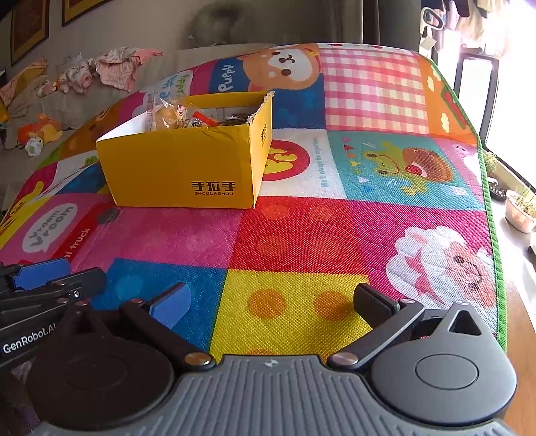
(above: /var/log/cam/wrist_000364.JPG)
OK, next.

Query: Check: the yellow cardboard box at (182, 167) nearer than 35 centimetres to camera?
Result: yes
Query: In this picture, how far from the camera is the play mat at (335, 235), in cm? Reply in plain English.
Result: The depth of the play mat at (335, 235) is 20 centimetres.
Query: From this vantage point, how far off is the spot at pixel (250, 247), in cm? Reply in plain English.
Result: The depth of the spot at pixel (250, 247) is 19 centimetres.
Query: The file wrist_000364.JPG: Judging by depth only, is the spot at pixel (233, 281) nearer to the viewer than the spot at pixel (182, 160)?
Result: yes
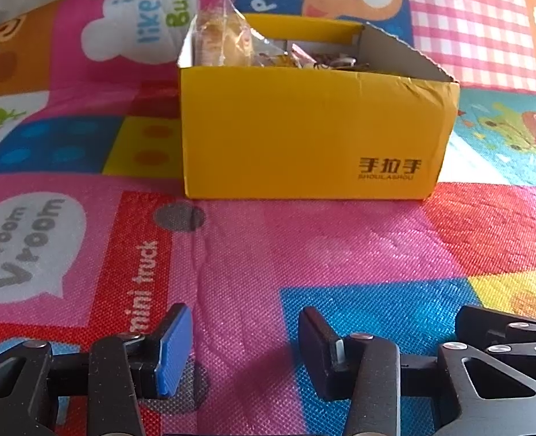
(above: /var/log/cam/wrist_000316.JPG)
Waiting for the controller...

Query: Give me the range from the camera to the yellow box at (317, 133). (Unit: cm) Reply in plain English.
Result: The yellow box at (317, 133) has a depth from the camera of 23 centimetres.
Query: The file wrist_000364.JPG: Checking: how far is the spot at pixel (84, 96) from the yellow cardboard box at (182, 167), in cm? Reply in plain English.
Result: The straight-line distance between the spot at pixel (84, 96) and the yellow cardboard box at (182, 167) is 138 centimetres.
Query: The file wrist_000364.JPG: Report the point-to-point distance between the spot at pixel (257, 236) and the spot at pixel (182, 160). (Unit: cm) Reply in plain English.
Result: The actual distance between the spot at pixel (257, 236) and the spot at pixel (182, 160) is close to 9 centimetres.
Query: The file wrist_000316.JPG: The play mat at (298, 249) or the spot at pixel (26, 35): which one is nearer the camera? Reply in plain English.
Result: In the depth comparison of the play mat at (298, 249) and the spot at pixel (26, 35), the closer one is the play mat at (298, 249).
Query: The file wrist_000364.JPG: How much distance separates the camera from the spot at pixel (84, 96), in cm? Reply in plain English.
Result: Looking through the camera, the spot at pixel (84, 96) is about 95 centimetres away.
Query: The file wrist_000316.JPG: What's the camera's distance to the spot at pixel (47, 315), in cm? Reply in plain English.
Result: The z-distance from the camera to the spot at pixel (47, 315) is 16 centimetres.
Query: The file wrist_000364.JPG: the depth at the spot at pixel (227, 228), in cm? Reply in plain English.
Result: Measured from the camera, the spot at pixel (227, 228) is 21 centimetres away.
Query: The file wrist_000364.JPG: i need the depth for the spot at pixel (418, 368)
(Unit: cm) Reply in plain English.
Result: The distance between the lens and the spot at pixel (418, 368) is 5 centimetres.
